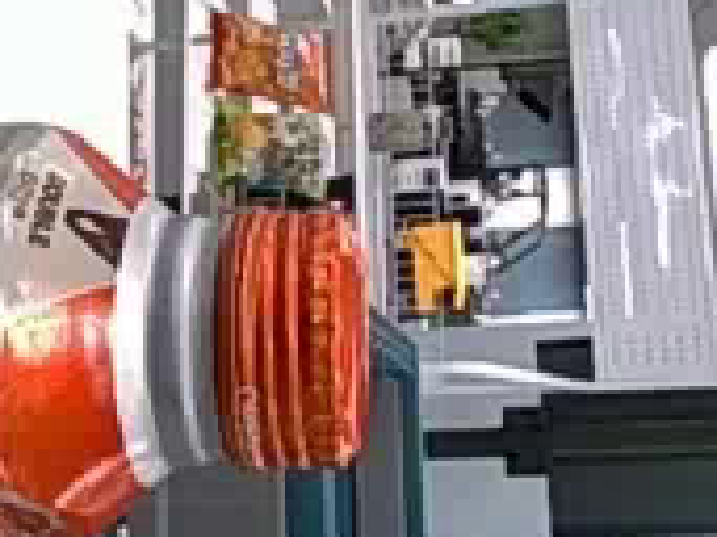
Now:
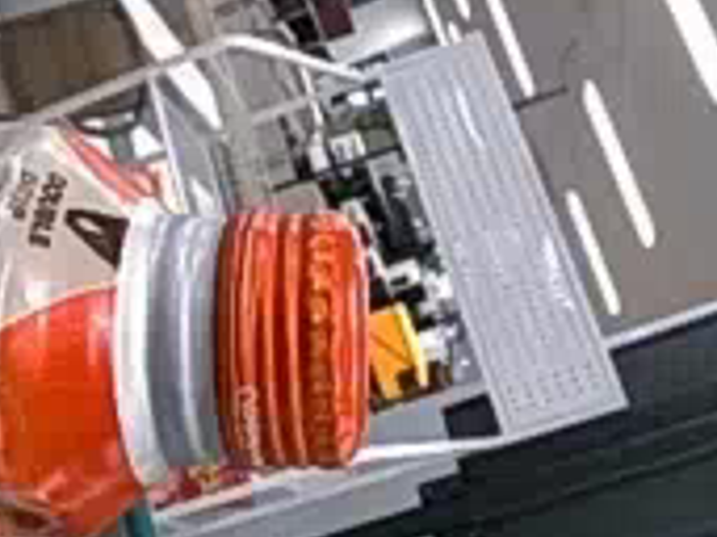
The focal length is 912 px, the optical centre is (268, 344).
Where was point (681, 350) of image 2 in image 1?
out of view
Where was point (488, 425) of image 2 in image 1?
[582, 368]
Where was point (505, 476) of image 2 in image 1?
[586, 421]
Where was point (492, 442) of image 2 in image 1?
[582, 386]
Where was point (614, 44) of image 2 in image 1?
out of view
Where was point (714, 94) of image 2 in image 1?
out of view
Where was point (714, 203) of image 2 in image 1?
out of view
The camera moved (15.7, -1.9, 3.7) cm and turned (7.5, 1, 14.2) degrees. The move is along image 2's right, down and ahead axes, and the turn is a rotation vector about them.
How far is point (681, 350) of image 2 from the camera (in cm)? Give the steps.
Match in image 1: out of view, so can't triangulate
Estimated depth ≈ 144.9 cm
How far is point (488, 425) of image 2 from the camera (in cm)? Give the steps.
Match in image 1: (582, 368)
Lens distortion: small
With the camera's turn undone = (582, 368) rotated by (-7.5, -1, -14.2) degrees = (577, 410)
Shift in x = 577 - 488 = 89 px
Pixels from centre = 577 - 268 = 309 px
Depth = (focal length · move right - pixels from centre · move ahead) / shift = (912 · 15.7 - 309 · 3.7) / 89 = (14318.4 - 1143.3) / 89 = 13175.1 / 89 = 148.0 cm
